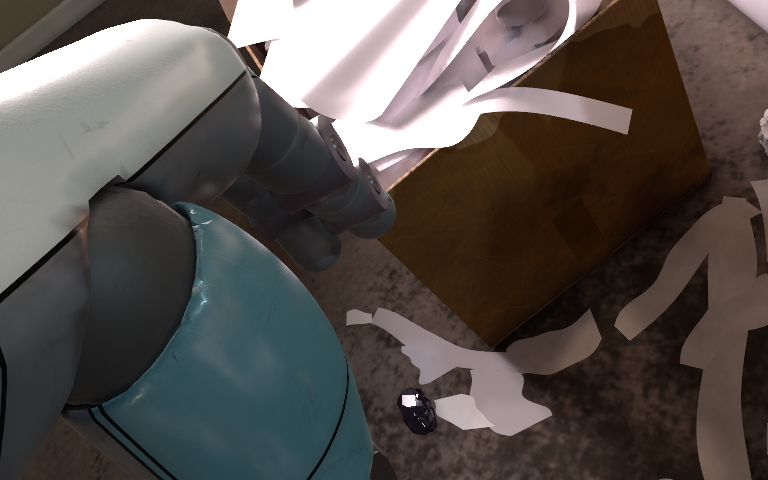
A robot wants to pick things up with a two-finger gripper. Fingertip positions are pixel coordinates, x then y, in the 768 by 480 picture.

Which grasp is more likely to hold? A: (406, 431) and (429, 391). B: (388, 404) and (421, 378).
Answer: A

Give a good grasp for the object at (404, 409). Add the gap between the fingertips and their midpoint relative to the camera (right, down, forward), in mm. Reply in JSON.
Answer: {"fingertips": [[402, 423], [436, 401]], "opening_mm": 78, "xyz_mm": [67, 325, 1377]}

